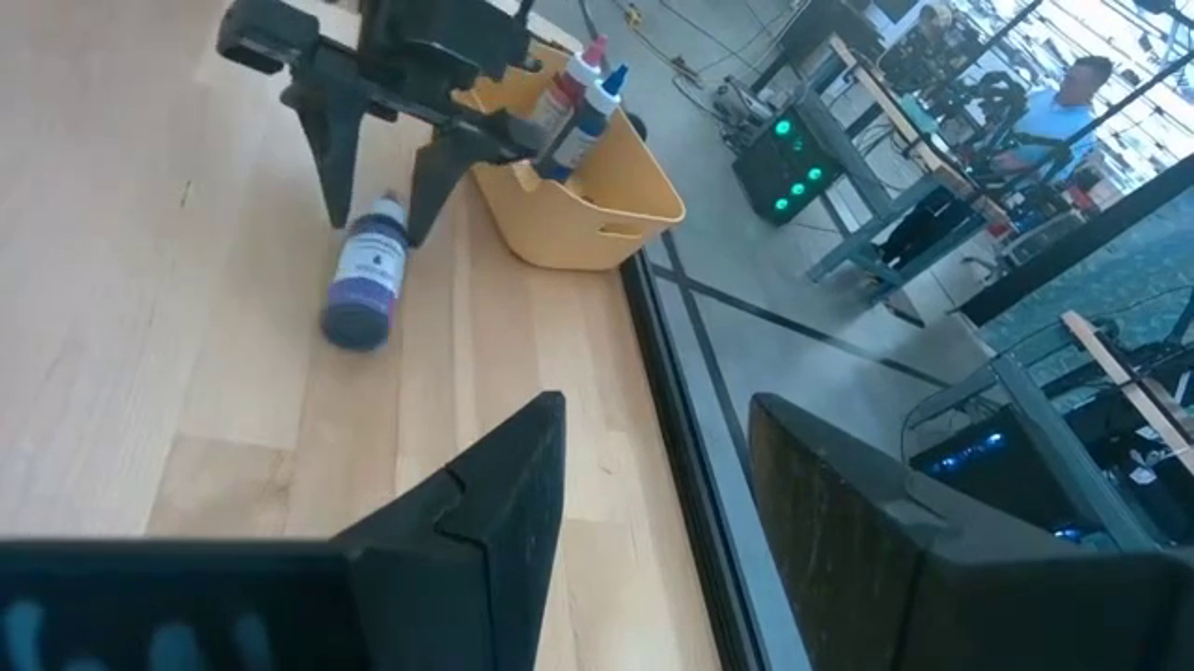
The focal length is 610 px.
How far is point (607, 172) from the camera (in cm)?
53.2
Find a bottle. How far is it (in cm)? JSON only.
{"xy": [366, 282], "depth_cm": 30.7}
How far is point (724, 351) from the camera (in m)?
2.182
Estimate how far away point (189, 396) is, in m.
0.255
